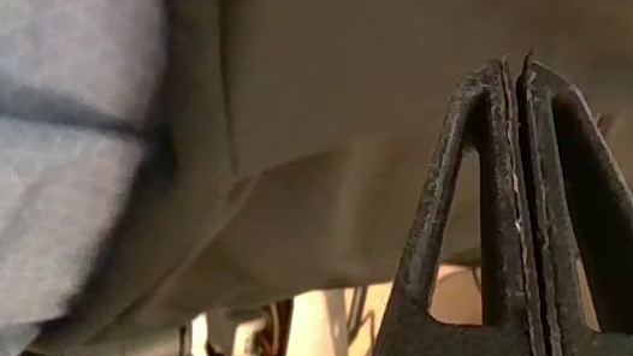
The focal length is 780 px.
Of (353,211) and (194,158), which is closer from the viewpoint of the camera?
(194,158)

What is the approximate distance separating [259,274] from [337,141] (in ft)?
0.241

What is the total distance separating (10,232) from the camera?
23.3 centimetres

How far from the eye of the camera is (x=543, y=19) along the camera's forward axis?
28.9 centimetres

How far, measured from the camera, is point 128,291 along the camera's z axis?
0.273 metres

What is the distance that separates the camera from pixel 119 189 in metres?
0.252

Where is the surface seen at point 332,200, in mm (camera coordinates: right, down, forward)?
(7, 8, 296)

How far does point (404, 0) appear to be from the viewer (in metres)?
0.245

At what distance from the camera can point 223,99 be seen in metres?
0.226

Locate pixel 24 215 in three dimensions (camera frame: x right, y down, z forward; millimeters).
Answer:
(-79, 10, 235)

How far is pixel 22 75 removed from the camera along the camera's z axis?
0.712 feet

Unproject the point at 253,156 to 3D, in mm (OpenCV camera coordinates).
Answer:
(-17, -7, 237)

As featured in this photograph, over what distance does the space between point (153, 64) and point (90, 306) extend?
0.099m

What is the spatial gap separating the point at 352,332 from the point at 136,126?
30.53 inches

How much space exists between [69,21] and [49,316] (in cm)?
12.7

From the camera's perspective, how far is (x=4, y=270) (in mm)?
256

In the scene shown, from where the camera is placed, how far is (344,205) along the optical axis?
1.008 feet

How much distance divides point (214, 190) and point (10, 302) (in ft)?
0.285

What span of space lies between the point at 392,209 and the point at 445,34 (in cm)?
10.0
